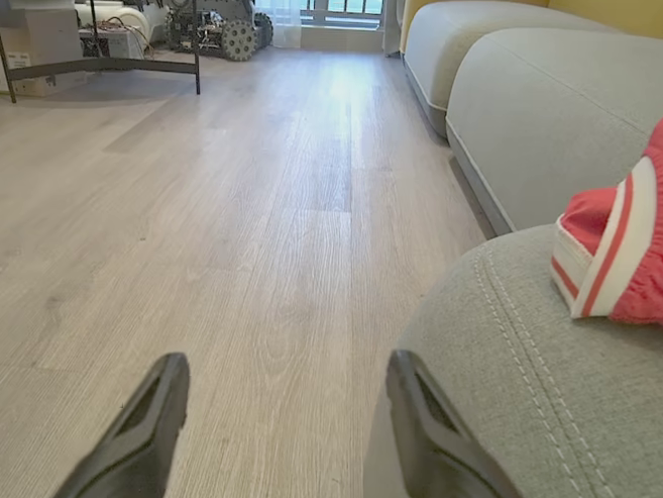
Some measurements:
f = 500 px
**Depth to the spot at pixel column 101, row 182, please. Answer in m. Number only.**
1.24

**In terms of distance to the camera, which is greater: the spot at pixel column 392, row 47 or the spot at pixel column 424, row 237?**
spot at pixel column 392, row 47

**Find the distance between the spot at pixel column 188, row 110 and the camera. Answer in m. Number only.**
1.89

